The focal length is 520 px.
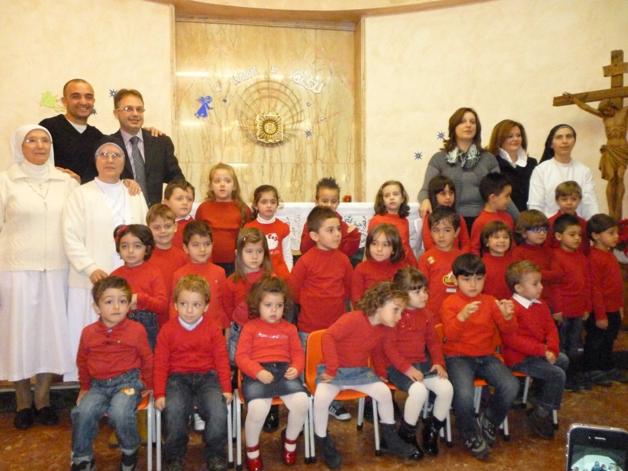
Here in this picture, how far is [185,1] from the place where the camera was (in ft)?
23.1

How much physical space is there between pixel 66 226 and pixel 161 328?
974 millimetres

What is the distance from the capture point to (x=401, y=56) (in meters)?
7.61

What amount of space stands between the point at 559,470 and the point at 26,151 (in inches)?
152

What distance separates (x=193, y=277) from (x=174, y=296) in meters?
0.15

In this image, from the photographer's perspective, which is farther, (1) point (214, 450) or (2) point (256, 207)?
(2) point (256, 207)

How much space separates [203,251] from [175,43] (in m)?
4.98

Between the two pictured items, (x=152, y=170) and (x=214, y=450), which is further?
(x=152, y=170)

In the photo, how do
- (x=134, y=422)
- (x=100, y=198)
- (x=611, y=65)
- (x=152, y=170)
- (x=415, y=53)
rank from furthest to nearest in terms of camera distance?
(x=415, y=53), (x=611, y=65), (x=152, y=170), (x=100, y=198), (x=134, y=422)

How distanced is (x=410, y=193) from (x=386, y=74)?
1.79m

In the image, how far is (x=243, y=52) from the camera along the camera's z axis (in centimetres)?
771

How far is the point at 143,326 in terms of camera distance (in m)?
3.11

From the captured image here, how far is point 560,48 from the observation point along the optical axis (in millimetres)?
7098

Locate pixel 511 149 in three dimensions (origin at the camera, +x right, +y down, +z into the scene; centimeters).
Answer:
(176, -76, 458)

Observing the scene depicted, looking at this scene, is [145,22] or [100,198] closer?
[100,198]

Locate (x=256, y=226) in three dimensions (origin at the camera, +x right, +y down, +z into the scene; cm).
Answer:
(-44, -7, 396)

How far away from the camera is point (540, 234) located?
12.9ft

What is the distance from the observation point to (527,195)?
4652 mm

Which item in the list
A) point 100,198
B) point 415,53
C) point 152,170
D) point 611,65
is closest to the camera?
point 100,198

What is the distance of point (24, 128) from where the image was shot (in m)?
3.46

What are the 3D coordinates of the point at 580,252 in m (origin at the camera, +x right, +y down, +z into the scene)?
(2.14, 0.14, 4.15)

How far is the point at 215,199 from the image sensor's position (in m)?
3.99

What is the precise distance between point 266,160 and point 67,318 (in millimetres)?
4764
